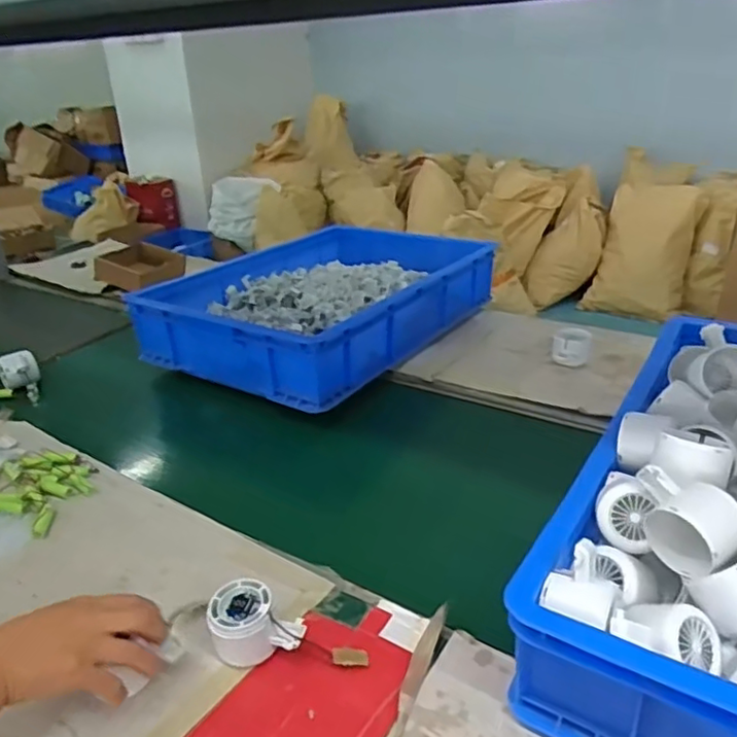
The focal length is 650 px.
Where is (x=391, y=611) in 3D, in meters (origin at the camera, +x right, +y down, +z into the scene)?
(0.022, 0.227, 0.606)

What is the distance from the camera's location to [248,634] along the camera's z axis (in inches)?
21.79

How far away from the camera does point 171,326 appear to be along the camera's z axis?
103.8cm

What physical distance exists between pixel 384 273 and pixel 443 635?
2.327 ft

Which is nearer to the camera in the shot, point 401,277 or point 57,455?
point 57,455

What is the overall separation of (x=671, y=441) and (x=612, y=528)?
0.086 metres

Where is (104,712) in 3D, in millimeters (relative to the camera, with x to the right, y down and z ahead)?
(-215, 281, 531)

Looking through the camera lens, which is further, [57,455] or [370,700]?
[57,455]

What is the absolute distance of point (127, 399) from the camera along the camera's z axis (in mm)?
1313

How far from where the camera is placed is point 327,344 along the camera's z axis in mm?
901

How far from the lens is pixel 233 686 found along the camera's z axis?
55.5cm

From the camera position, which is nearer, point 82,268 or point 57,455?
point 57,455

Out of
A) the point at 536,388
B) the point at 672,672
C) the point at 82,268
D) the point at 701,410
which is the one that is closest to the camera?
the point at 672,672

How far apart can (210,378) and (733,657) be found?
0.782m

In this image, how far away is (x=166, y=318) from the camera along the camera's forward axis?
1.036m

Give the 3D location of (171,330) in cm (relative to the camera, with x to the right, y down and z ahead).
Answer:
(-31.5, -6.0, 104.0)

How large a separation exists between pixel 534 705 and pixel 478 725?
0.046 meters

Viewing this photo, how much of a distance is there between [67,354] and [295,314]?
1.385ft

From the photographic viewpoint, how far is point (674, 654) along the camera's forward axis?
17.17 inches

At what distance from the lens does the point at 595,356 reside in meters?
1.040

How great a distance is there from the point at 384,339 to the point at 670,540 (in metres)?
0.587

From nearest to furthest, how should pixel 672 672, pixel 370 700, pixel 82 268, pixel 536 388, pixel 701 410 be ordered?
pixel 672 672
pixel 370 700
pixel 701 410
pixel 536 388
pixel 82 268

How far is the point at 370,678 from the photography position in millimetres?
548
